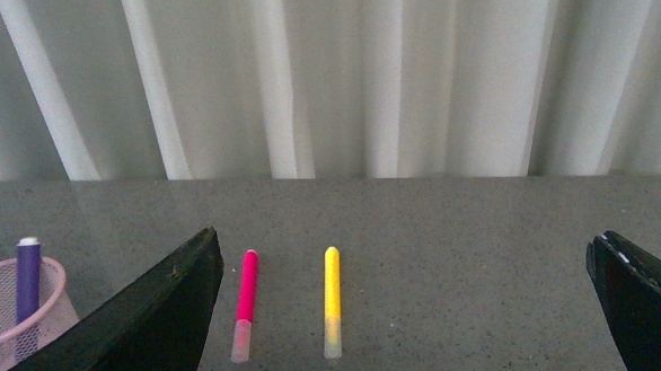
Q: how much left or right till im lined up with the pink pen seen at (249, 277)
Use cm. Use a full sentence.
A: The lateral move that lines the hand up with the pink pen seen at (249, 277) is 12.5 cm left.
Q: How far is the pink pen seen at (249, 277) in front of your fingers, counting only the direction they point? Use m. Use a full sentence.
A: The fingertips would draw even with the pink pen seen at (249, 277) after a forward move of 0.256 m.
